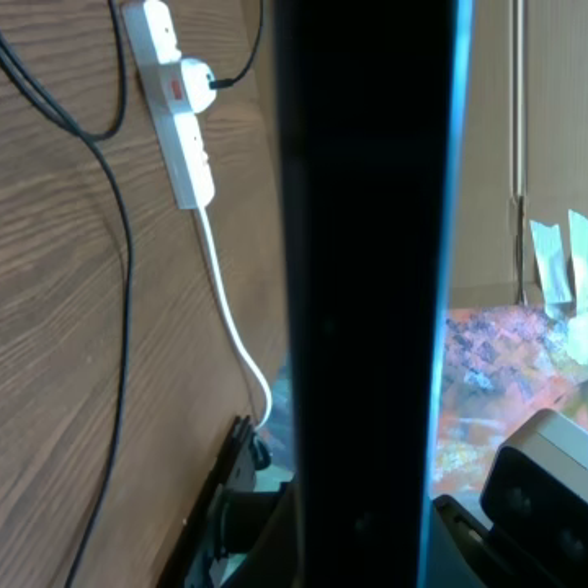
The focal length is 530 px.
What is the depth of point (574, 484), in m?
0.159
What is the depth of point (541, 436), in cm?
16.8
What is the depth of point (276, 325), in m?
0.899
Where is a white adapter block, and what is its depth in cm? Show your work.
Position in the image: (177, 75)
Edge pixels: (151, 109), (215, 90)
Span in the image = √((215 − 151)² + (109 − 90)²) = 67 px
Real span ≈ 6.6 cm
Depth = focal length × real span ÷ span in the image = 530 × 6.6 ÷ 67 = 52.2 cm
